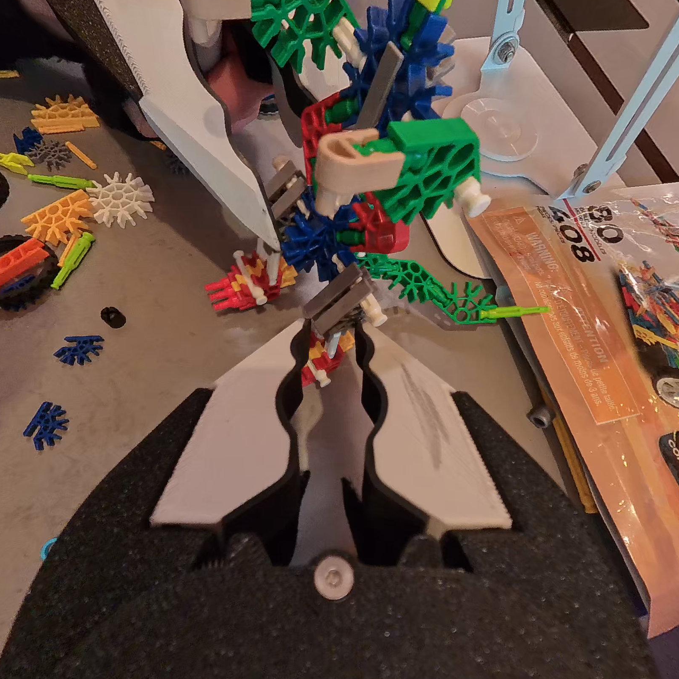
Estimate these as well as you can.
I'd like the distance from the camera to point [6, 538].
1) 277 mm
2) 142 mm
2)
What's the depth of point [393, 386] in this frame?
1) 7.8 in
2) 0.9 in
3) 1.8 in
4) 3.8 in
4)
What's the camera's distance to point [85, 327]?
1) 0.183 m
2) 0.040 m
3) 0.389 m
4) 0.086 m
1)
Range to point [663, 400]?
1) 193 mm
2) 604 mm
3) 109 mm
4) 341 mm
1)
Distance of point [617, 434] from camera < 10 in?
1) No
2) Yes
2)
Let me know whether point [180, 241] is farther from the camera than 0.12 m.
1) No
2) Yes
2)
